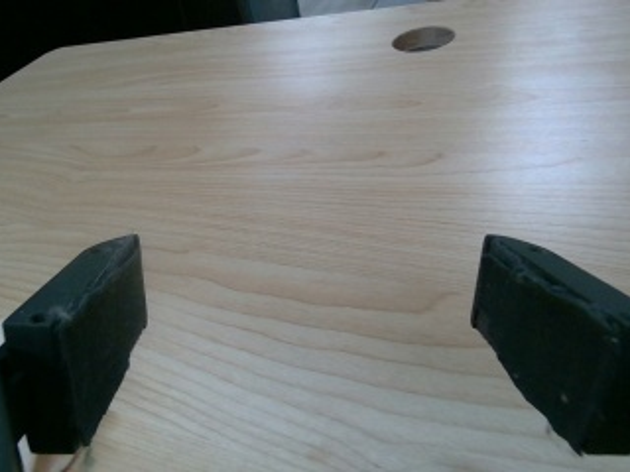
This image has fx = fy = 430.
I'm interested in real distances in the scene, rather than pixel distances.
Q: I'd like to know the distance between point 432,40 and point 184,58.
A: About 25.9 cm.
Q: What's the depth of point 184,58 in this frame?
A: About 45.4 cm.
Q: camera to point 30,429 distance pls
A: About 6.4 cm.
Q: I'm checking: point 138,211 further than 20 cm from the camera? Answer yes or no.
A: Yes.
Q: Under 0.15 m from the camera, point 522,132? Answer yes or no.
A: No.
